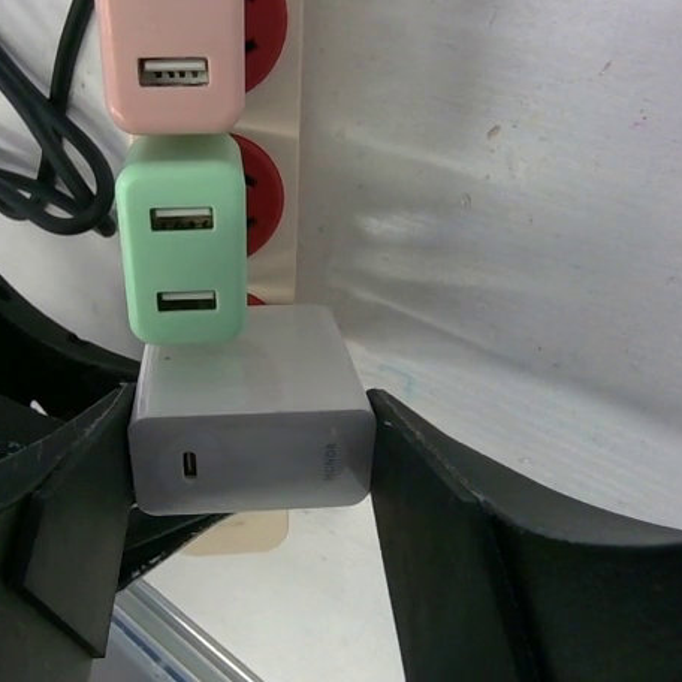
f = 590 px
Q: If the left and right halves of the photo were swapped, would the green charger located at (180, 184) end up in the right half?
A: Yes
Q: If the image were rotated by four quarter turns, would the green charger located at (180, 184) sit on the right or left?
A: Left
